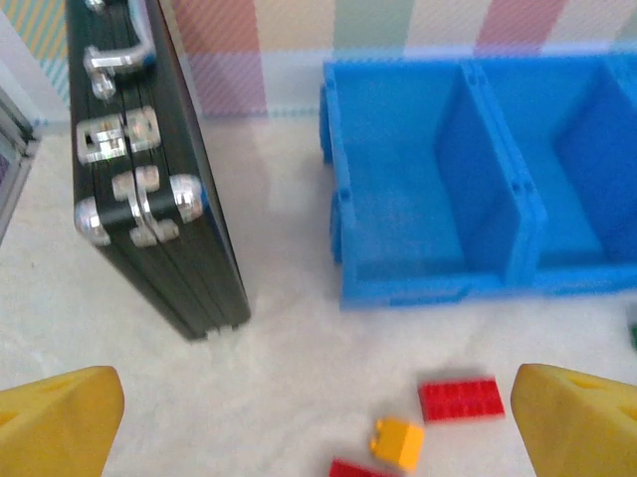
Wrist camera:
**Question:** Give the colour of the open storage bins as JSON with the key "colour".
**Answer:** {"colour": "blue"}

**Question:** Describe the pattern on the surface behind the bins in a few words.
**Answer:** Multicoloured pastel stripes

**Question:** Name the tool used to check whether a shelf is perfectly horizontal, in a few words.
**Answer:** A spirit level

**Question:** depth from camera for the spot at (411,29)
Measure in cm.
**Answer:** 45.2

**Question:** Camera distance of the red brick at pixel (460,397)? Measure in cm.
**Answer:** 32.5

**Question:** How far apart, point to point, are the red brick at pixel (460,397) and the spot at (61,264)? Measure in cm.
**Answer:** 41.0

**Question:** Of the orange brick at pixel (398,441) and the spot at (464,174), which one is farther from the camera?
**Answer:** spot at (464,174)

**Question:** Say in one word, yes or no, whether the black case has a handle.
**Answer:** Yes

